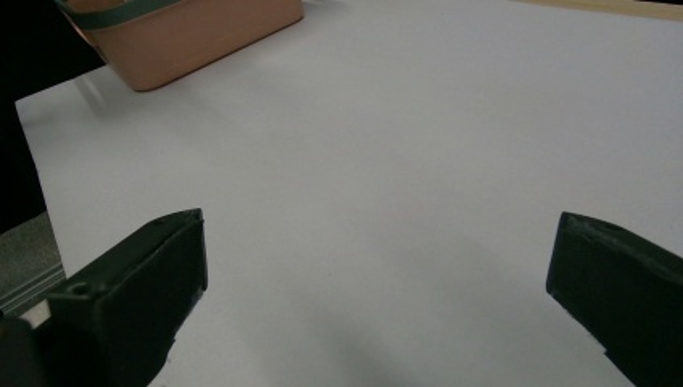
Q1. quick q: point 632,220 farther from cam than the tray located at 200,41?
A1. No

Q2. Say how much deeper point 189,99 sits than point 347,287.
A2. 7.5 in

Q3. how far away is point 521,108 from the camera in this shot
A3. 10.4 in

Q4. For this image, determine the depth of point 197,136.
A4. 12.6 in

